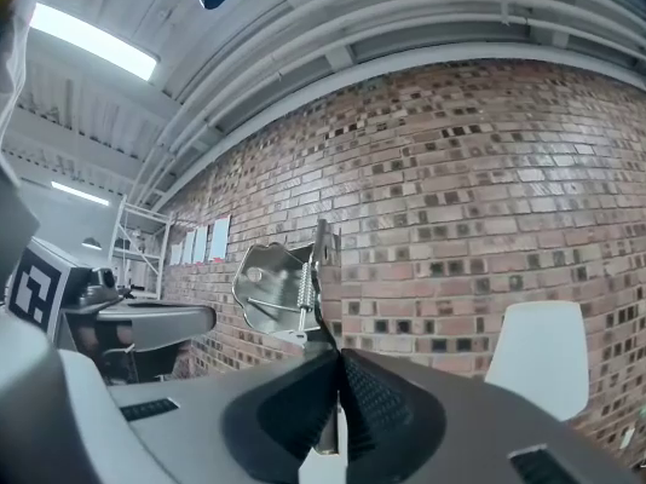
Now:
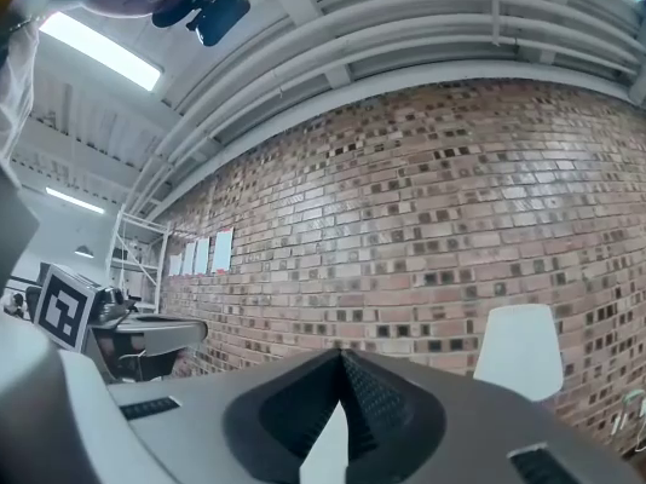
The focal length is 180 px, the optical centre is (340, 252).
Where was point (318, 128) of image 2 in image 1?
[318, 111]
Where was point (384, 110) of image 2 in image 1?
[387, 89]
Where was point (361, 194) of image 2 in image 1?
[361, 175]
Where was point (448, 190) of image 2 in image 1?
[457, 170]
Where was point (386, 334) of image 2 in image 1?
[385, 330]
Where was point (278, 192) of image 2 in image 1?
[276, 177]
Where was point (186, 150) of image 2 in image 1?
[187, 139]
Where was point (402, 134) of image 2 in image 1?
[406, 113]
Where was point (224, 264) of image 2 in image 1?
[221, 252]
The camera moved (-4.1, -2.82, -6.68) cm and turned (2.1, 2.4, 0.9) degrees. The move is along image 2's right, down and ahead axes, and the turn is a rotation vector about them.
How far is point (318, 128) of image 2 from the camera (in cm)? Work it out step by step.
Match in image 1: (318, 111)
Lens distortion: too large to triangulate
Depth ~ 100.1 cm
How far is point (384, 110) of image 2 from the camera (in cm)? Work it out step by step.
Match in image 1: (387, 89)
Lens distortion: too large to triangulate
Depth ~ 84.4 cm
